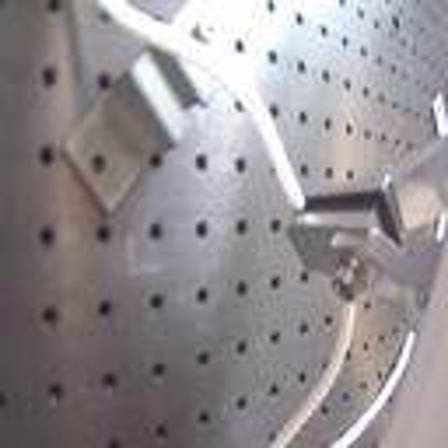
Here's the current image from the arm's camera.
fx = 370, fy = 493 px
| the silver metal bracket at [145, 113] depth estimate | 13.8 centimeters |
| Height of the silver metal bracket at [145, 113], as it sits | 2.8 centimeters |
